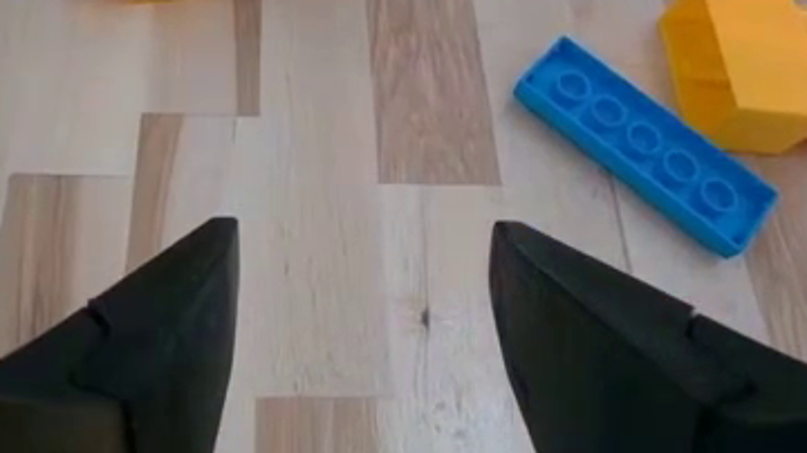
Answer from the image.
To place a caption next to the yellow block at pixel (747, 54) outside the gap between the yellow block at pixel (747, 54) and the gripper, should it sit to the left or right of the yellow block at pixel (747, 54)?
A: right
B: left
A
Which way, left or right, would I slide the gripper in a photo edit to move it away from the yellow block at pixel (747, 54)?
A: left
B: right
A
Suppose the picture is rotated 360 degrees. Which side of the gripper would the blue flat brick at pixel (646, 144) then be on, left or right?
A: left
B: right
B
